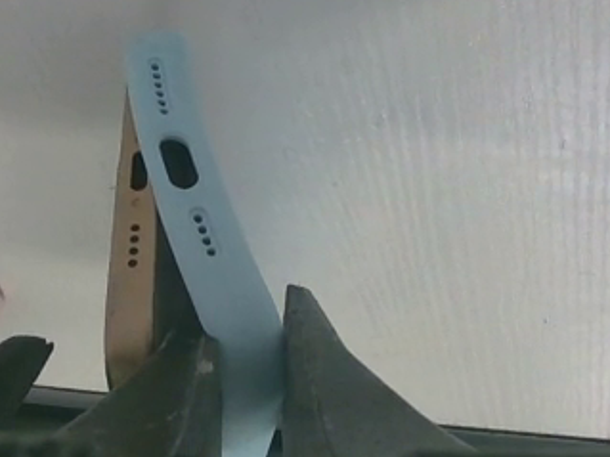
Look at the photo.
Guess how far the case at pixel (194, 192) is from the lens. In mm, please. 126
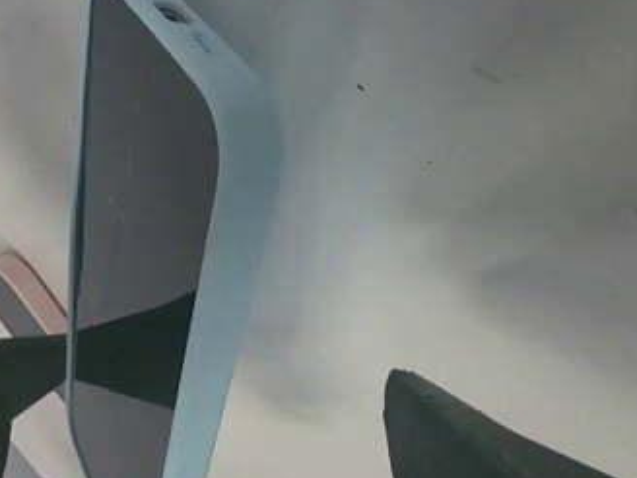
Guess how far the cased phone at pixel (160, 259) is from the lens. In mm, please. 157
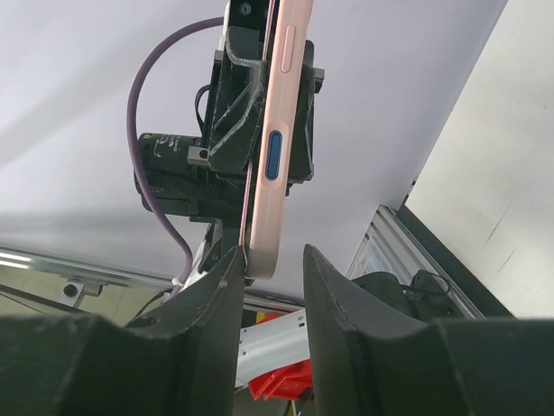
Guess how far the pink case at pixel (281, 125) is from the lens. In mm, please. 135
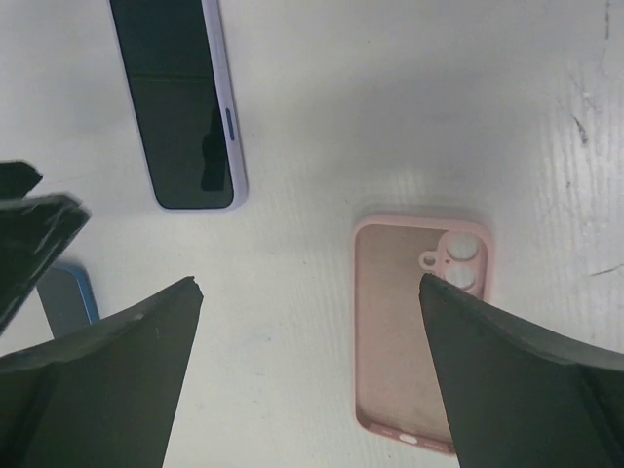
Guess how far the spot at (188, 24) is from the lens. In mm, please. 216
